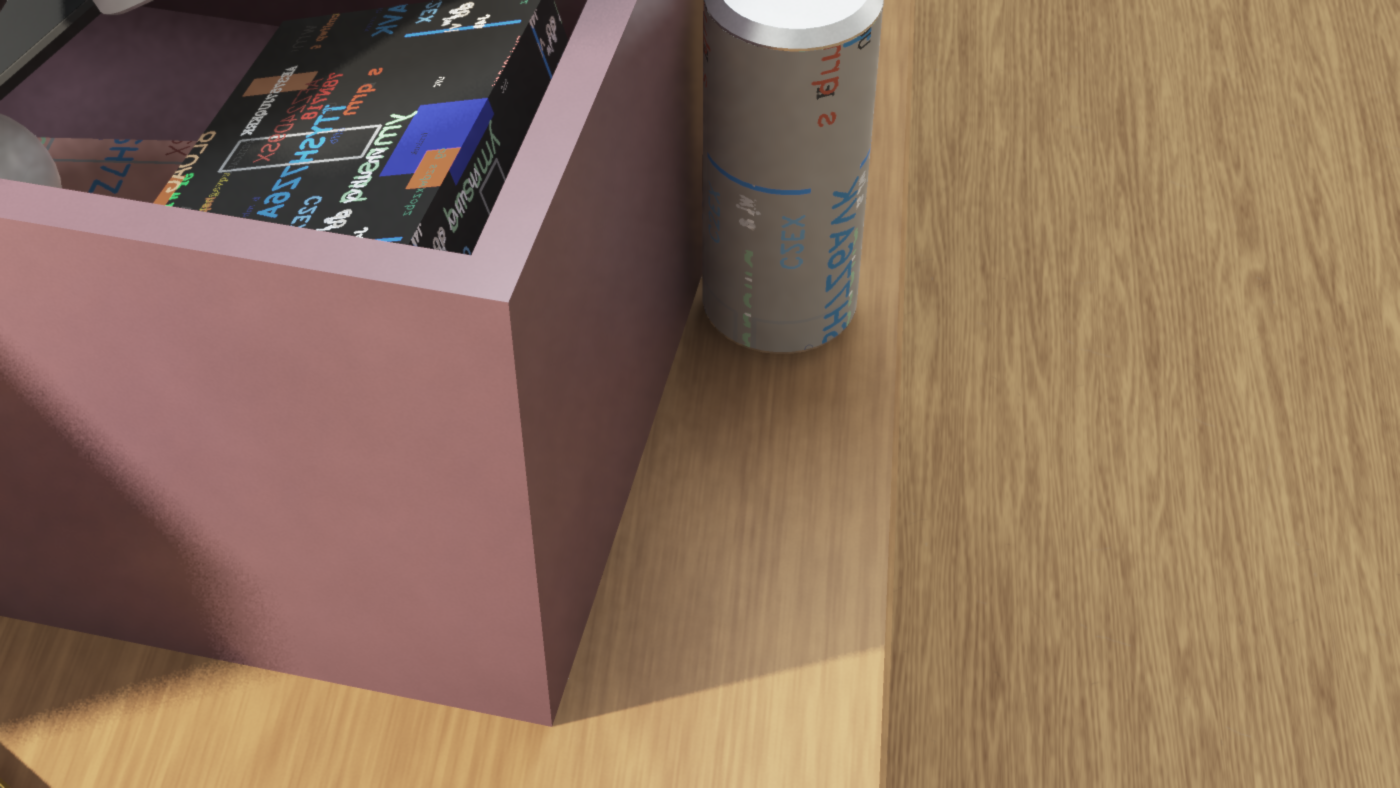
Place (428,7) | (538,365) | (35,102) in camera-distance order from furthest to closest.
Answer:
(35,102) > (428,7) > (538,365)

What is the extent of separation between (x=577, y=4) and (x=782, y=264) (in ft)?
0.56

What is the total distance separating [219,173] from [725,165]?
0.15 metres

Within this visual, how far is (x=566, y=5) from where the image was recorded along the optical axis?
71.4 centimetres

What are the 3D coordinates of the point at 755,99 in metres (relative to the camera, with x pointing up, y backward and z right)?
(0.086, -0.555, 0.016)

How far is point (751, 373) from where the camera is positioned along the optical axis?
24.84 inches

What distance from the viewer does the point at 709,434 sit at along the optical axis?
2.010ft

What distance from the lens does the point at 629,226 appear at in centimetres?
52.6

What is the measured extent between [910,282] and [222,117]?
1188 millimetres

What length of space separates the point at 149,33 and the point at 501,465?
37.8cm

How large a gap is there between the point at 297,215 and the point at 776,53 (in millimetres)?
143

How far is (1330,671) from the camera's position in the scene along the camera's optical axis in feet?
4.71

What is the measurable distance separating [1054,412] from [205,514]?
3.921 feet

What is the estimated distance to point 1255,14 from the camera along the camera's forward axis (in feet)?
6.54

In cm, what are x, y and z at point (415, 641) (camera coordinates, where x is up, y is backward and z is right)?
(-6.8, -52.1, -7.8)

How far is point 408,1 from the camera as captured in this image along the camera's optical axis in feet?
2.40

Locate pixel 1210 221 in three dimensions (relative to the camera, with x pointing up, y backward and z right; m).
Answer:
(0.162, -1.776, 0.480)

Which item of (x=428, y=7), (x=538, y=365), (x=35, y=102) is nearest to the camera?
(x=538, y=365)

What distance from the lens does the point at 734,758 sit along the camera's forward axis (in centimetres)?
53.1

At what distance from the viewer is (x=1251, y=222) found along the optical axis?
177.5 centimetres

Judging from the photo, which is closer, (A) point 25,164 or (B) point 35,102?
(A) point 25,164

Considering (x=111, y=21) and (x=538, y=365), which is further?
(x=111, y=21)

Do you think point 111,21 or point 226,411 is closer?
point 226,411
